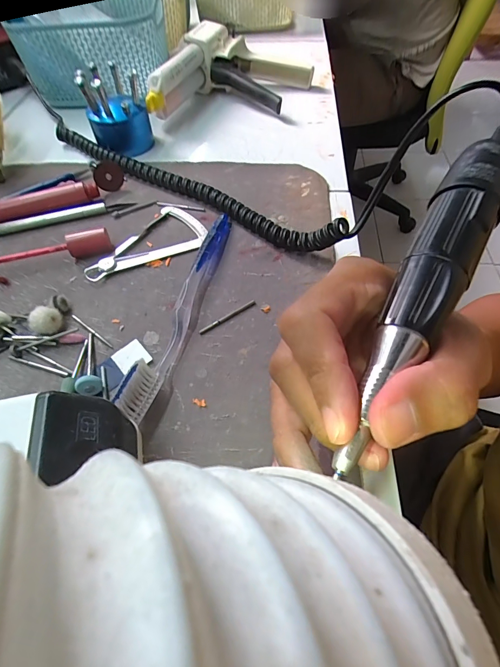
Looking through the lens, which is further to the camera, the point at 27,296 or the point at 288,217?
the point at 288,217

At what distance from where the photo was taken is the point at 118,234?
302 mm

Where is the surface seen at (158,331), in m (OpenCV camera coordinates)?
(-0.060, -0.002, 0.241)

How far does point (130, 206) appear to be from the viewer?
1.052 ft

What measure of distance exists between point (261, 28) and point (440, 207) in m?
0.657

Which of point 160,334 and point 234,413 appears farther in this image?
point 160,334

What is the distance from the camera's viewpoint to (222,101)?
450 millimetres

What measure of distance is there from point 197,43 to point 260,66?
0.262ft

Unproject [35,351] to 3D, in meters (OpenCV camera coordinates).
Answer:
(-0.137, 0.011, 0.233)

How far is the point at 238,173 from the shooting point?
34.9 cm

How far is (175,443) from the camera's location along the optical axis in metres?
0.197

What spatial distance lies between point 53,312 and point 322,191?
0.241m

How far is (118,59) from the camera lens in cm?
39.8

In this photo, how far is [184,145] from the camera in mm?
391

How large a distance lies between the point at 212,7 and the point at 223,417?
66.8 cm

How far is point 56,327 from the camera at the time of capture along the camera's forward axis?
9.34 inches

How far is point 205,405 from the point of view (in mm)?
209

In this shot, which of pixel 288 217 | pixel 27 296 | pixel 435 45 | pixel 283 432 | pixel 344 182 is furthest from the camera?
pixel 435 45

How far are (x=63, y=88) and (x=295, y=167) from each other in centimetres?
29.9

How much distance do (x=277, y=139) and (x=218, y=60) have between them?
0.416 ft

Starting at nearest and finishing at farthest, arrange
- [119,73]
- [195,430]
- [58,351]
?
[195,430] < [58,351] < [119,73]

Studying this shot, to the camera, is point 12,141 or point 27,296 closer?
point 27,296

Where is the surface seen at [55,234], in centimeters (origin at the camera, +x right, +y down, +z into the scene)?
(-16.2, -8.2, 30.4)
